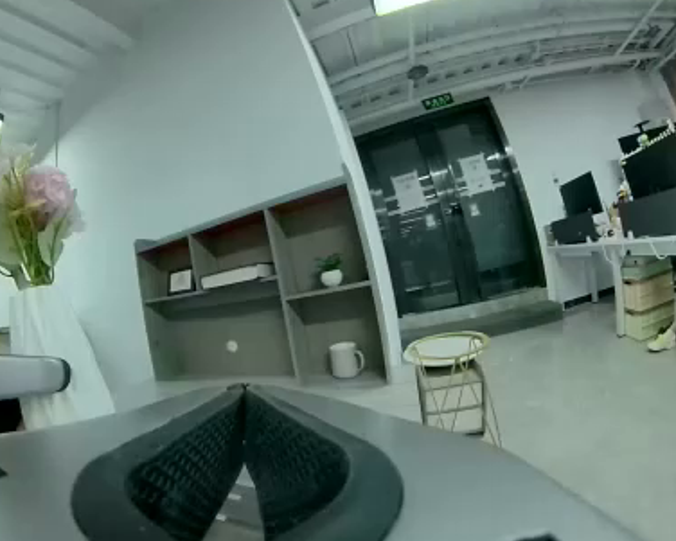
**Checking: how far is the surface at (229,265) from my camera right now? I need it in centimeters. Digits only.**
97.8

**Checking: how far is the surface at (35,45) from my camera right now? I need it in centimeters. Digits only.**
75.5

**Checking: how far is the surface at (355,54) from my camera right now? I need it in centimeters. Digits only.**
219.7

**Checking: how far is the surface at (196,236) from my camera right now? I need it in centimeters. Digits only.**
88.4

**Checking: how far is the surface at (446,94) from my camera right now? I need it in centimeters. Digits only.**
268.9

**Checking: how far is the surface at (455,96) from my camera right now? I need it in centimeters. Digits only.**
298.6

